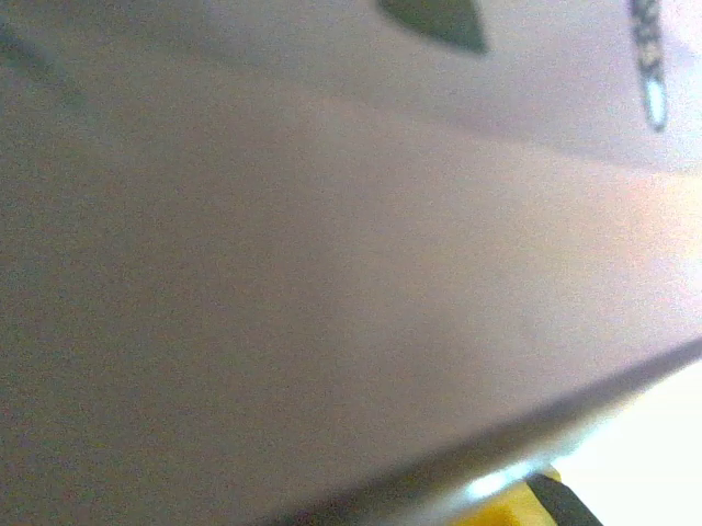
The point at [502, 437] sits 3.6 in from the camera.
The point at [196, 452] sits 2.5 in from the camera.
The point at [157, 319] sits 2.6 in from the camera.
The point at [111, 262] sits 2.5 in from the camera.
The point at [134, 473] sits 2.3 in from the camera.
